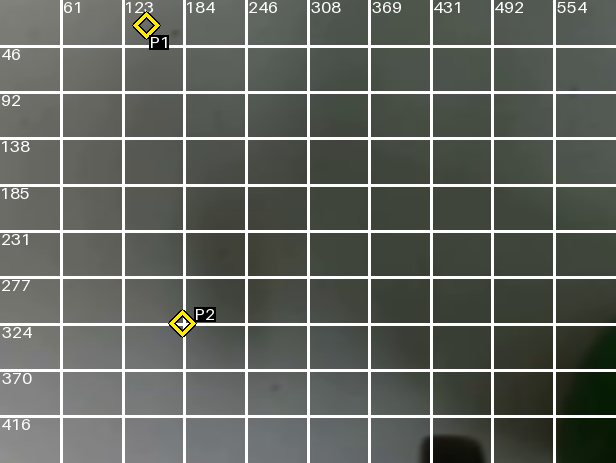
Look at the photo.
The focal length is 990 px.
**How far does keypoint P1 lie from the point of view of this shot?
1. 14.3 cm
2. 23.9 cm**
1

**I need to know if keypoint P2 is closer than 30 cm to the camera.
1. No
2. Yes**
2

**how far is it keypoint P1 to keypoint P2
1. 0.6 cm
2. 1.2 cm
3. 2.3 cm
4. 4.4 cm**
4

